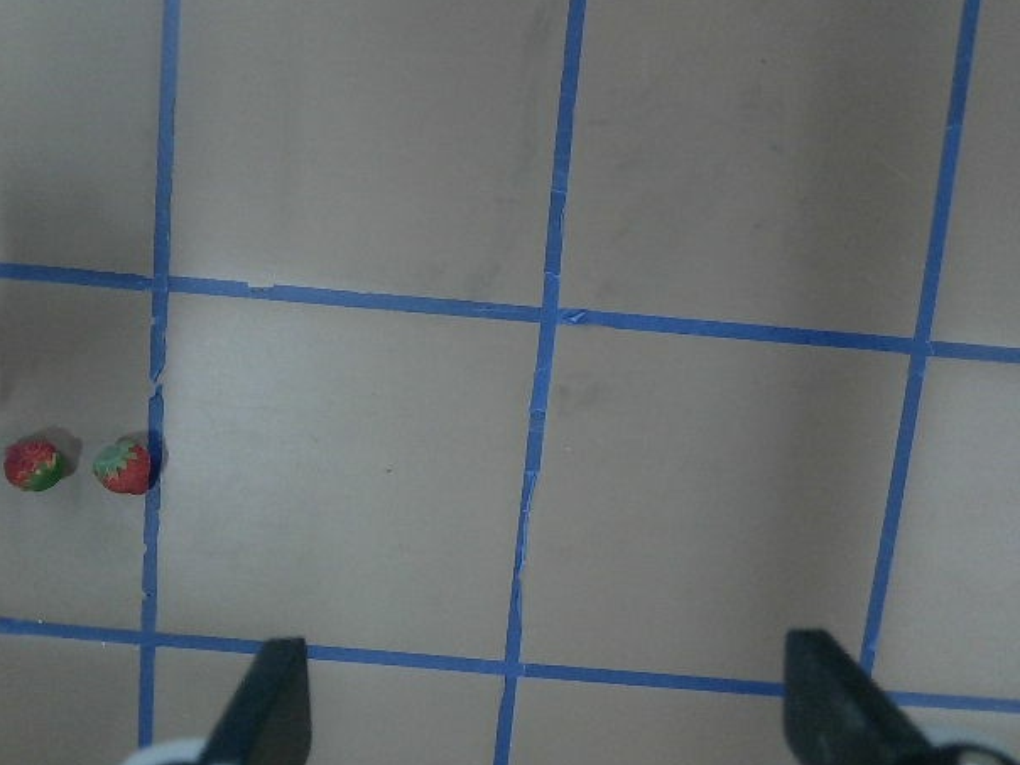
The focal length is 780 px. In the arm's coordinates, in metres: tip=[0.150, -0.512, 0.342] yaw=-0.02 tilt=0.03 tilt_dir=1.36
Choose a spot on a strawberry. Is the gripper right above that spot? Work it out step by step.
Strawberry: at (120, 468)
Going straight down, the gripper lands at: (503, 422)
Error right in the image ≈ -0.234 m
Error up in the image ≈ -0.020 m
Image right, in the arm's axes = (cos(yaw), sin(yaw)) = (cos(-0.02), sin(-0.02)) = (1.000, -0.020)
Image up, in the arm's axes = (-sin(yaw), cos(yaw)) = (0.020, 1.000)
Move = error right * image right + error up * image up = -0.234 * (1.000, -0.020) + (-0.020) * (0.020, 1.000) = (-0.234, -0.015) m
Goal = tip + move = (0.150, -0.512) + (-0.234, -0.015) = (-0.084, -0.527) m
Length of the move = sqrt((-0.234)^2 + (-0.015)^2) = 0.234 m
Lined up (within 0.02 m)? 0.234 >= 0.02, so no
